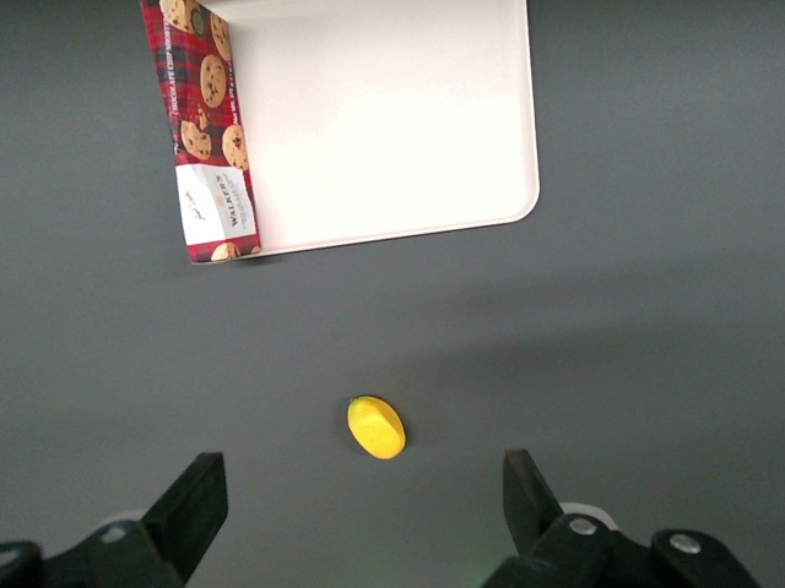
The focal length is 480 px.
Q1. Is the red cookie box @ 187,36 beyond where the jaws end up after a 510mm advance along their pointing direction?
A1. No

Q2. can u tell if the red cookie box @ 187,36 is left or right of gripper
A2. Left

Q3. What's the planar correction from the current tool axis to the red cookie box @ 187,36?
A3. Left by 172mm and up by 241mm

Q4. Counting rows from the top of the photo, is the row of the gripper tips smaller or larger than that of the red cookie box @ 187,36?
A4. Larger

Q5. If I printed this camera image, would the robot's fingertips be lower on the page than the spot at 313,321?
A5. Yes

